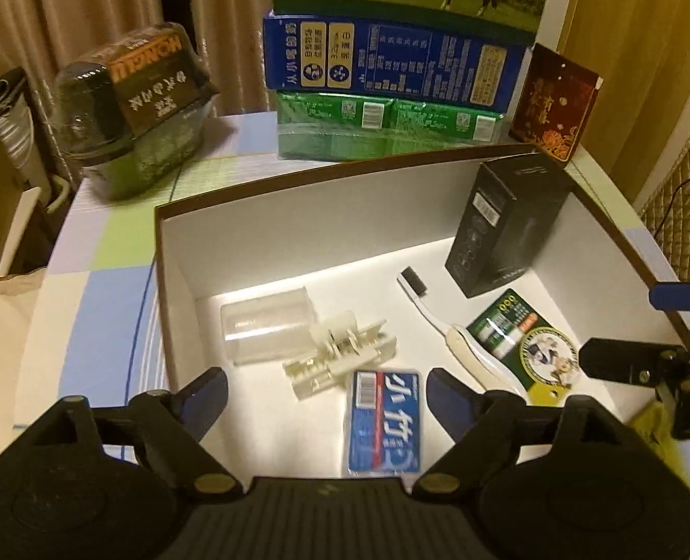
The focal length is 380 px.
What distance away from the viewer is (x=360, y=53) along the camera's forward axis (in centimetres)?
35.1

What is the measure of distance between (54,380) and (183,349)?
0.599 feet

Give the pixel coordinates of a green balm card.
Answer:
(514, 333)

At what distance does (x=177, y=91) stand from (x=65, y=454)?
0.416 metres

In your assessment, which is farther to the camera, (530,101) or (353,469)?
(530,101)

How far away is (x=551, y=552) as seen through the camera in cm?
4.0

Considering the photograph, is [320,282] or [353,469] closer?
[353,469]

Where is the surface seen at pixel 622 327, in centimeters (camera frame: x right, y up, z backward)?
(24.6, -4.2, -27.2)

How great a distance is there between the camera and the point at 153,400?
9.1cm

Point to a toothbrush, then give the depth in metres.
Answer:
(437, 324), 0.331 metres

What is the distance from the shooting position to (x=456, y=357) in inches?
12.33

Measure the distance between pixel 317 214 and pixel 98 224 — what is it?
0.913 feet

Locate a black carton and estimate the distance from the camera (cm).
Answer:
(505,231), 28.0 cm

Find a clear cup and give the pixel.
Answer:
(266, 324)

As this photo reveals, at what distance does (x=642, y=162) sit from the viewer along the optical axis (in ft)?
2.481

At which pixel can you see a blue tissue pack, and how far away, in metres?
(385, 422), 0.248 metres

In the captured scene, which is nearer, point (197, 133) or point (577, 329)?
point (577, 329)

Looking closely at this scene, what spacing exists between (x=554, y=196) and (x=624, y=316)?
0.405 ft

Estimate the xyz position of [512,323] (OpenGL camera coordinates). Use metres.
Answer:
(0.142, -0.037, -0.302)

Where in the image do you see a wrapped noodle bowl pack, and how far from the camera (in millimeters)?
[139,108], 329 millimeters

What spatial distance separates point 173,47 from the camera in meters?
0.333

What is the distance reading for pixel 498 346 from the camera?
0.975ft

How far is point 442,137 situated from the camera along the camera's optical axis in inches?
16.29
